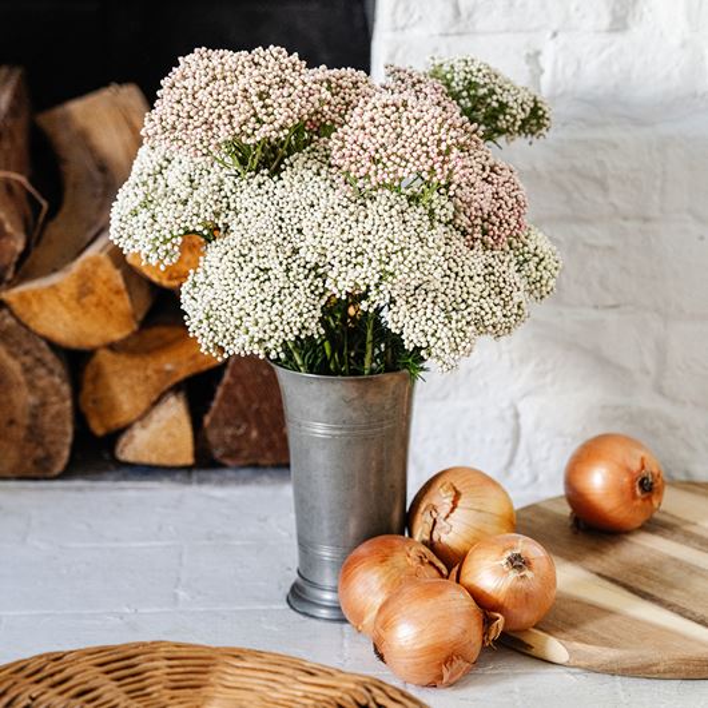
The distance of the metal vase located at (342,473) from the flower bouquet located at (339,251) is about 0.2 meters.
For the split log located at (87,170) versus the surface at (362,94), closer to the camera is the surface at (362,94).
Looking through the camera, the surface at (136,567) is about 1.5 meters away.
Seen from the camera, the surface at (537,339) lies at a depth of 1.6 meters.
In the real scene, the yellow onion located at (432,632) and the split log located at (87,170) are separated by 0.6 meters, point to point.
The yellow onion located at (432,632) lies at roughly 1.2 meters from the camera.
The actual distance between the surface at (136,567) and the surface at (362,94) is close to 0.4 meters.
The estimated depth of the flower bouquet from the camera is 1.2 meters.
